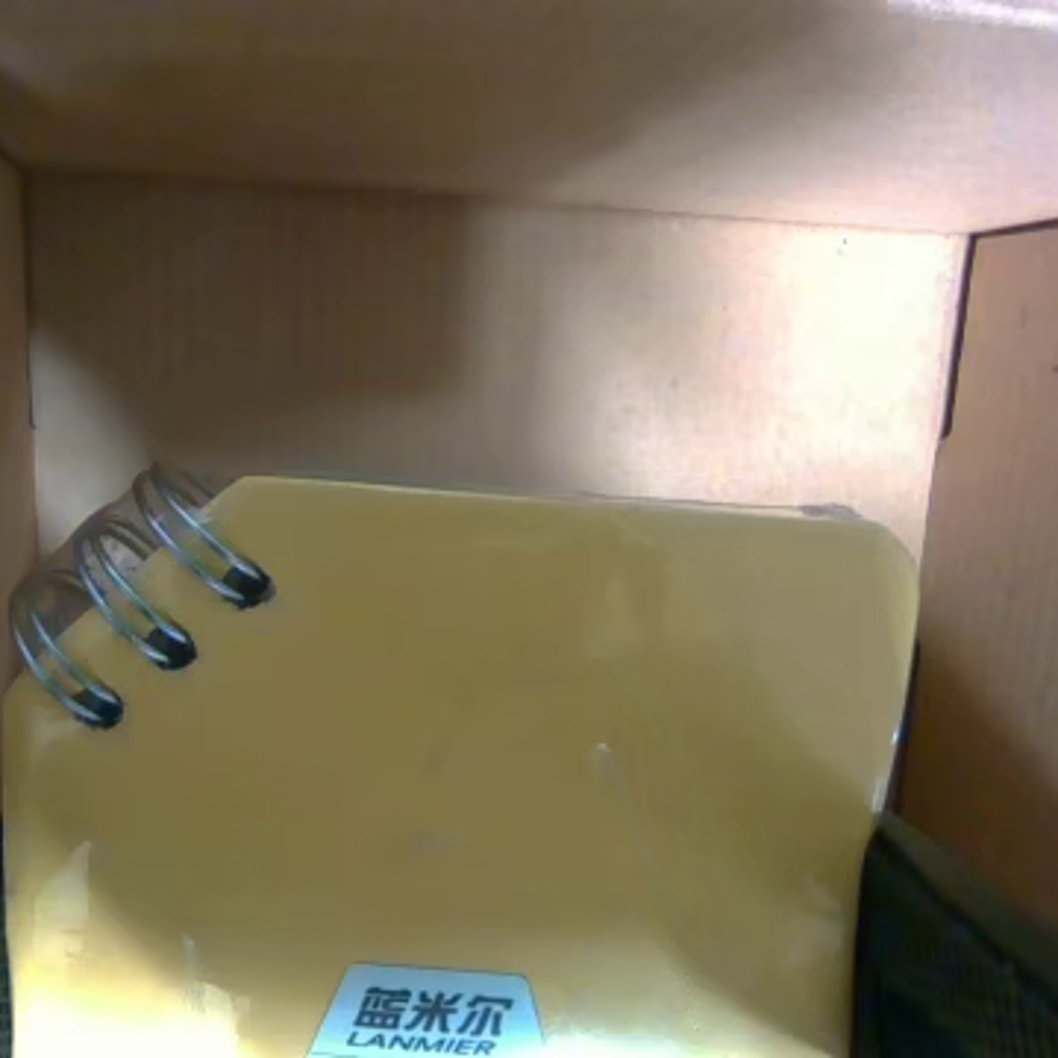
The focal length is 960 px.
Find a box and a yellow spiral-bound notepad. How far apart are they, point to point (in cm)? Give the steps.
Box: pixel (512, 245), depth: about 17.7 cm
Yellow spiral-bound notepad: pixel (465, 824), depth: about 8.2 cm
Difference in the image plane: about 7.9 cm
Depth difference = 17.7 - 8.2 = 9.5 cm
Straight-line distance = sqrt(difference in the image plane^2 + depth difference^2) = sqrt(7.9^2 + 9.5^2) = 12.4 cm
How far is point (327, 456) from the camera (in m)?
0.18
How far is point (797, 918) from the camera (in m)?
0.08
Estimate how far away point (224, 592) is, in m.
0.08
